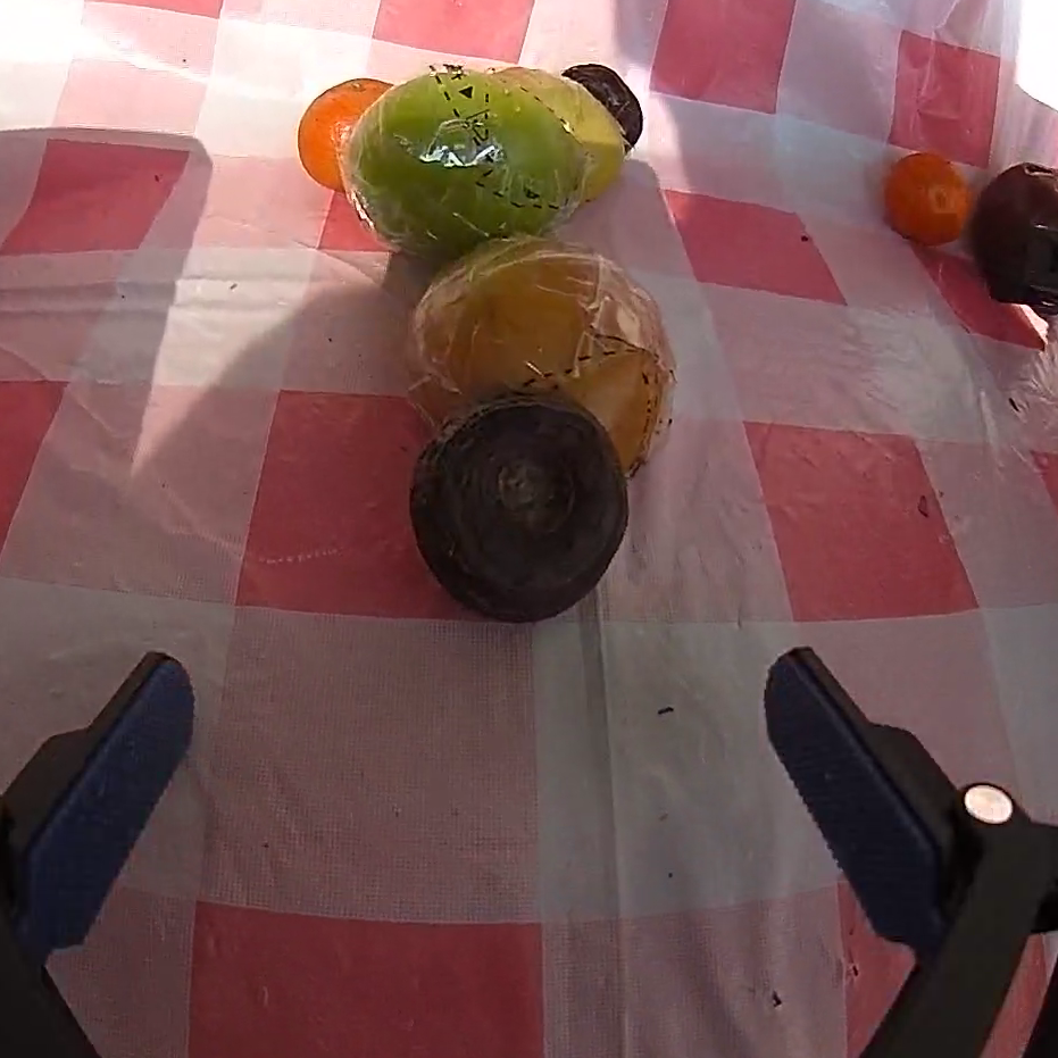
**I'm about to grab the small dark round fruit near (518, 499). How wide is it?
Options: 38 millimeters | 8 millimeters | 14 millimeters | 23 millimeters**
38 millimeters

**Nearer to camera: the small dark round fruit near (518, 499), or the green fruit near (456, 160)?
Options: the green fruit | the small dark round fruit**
the small dark round fruit

